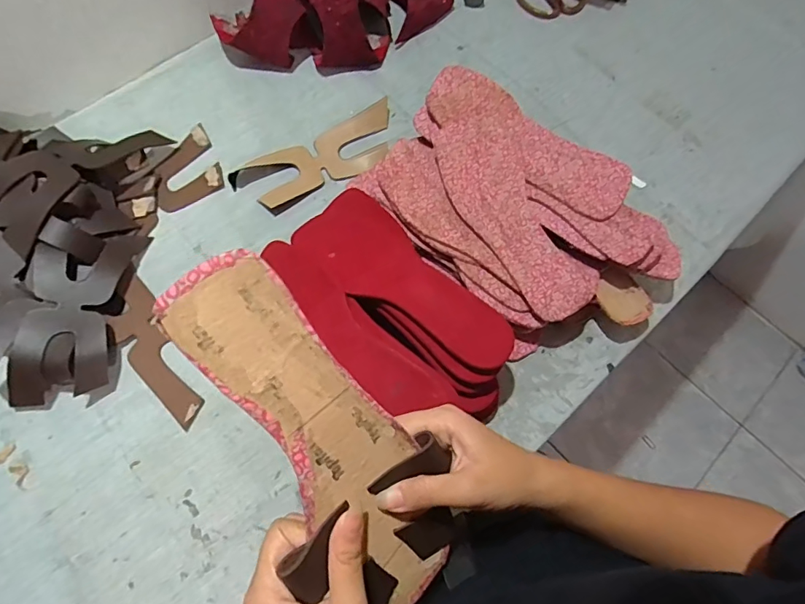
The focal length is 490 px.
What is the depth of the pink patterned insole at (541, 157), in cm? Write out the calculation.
Edges: (427, 96), (628, 190)
Real size ≈ 23.9 cm
Size in the image = √((628 − 427)² + (190 − 96)²) = 222 px
Distance = focal length × real size / size in the image = 490 × 23.9 / 222 = 52.8 cm
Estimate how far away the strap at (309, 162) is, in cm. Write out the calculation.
Edges: (233, 188), (390, 114)
Real size ≈ 21.3 cm
Size in the image = √((390 − 233)² + (188 − 114)²) = 174 px
Distance = focal length × real size / size in the image = 490 × 21.3 / 174 = 60.0 cm
